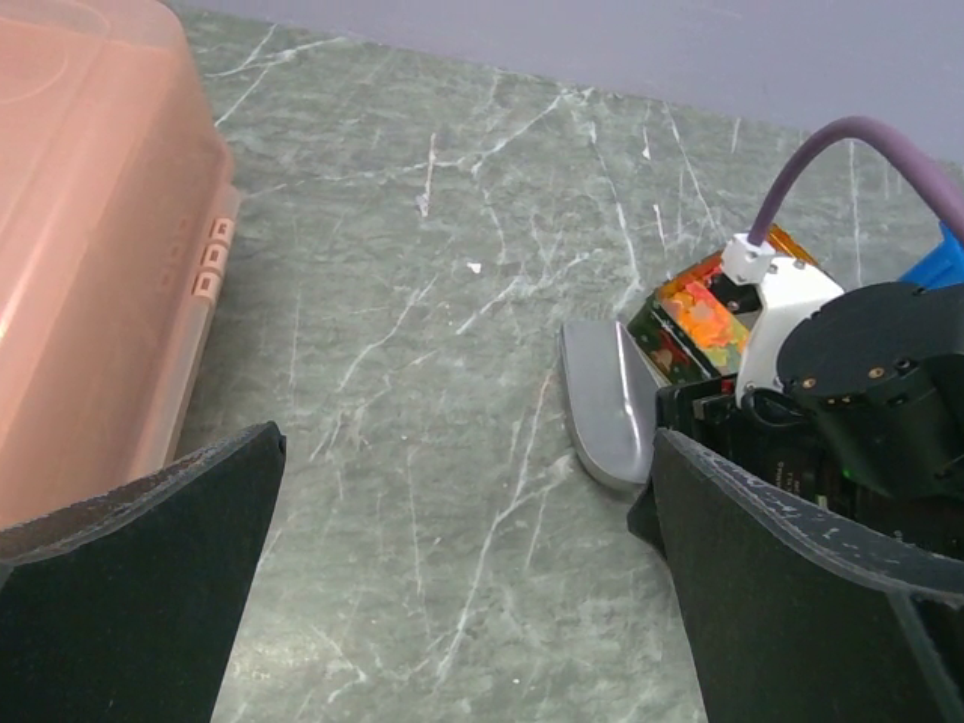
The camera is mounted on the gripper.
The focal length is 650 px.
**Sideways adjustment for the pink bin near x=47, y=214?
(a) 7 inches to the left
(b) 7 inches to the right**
a

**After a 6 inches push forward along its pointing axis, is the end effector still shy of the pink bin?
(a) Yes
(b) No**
b

